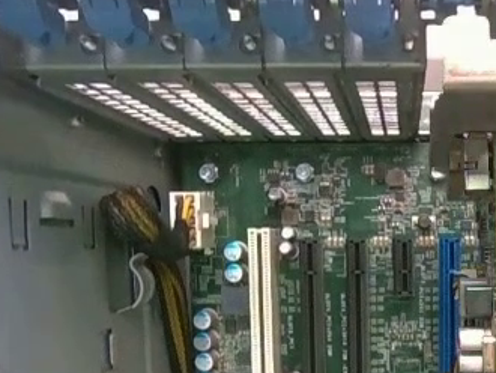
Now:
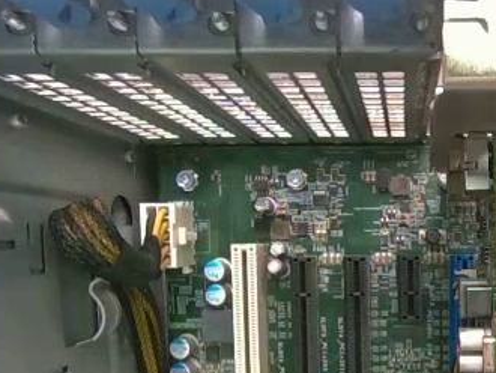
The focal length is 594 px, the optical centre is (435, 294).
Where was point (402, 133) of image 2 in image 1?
[396, 131]
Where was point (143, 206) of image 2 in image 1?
[172, 195]
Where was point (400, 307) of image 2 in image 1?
[395, 284]
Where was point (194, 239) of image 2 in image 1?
[215, 224]
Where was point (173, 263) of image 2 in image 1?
[198, 244]
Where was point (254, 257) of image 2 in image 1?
[268, 240]
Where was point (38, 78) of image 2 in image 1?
[99, 87]
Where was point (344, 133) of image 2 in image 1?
[347, 131]
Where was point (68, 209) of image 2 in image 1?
[115, 195]
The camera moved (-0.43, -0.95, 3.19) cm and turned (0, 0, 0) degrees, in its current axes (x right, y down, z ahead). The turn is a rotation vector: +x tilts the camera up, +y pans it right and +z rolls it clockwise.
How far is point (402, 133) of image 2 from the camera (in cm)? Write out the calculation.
In image 1: (396, 131)
Lens distortion: small
Without the rotation = (396, 131) rotated by (0, 0, 0) degrees = (396, 131)
Disparity in x = 396 - 402 = -6 px, too small to triangulate
Depth ≈ 21.1 cm
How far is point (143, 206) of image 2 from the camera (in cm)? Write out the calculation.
In image 1: (172, 195)
Lens distortion: small
Without the rotation = (172, 195) rotated by (0, 0, 0) degrees = (172, 195)
Disparity in x = 172 - 143 = 29 px
Pixels from centre = 172 - 435 = -263 px
Depth = (focal length × move right - pixels from centre × move ahead) / disparity = (594 × (-0.43) - (-263) × 3.19) / 29 = (-255.42 - (-838.97)) / 29 = 583.55 / 29 = 20.1 cm
